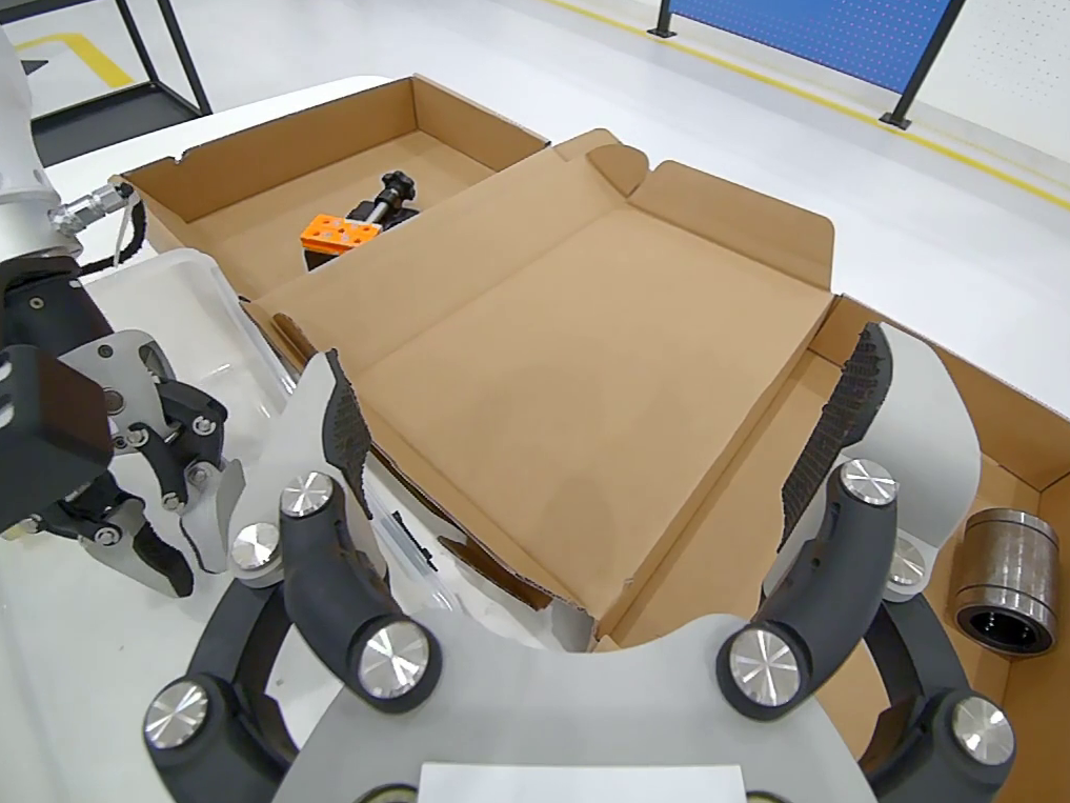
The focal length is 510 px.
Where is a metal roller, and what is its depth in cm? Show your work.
Position in the image: (1003, 582)
Edges: (1002, 654), (1005, 508)
Size in the image = sqrt((1005 - 1002)^2 + (654 - 508)^2) = 146 px
Physical size: about 8.3 cm
Distance from the camera = focal length * physical size / size in the image = 510 * 8.3 / 146 = 29.0 cm
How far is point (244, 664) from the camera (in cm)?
7.2
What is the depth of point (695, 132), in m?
2.133
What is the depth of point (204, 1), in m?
2.762
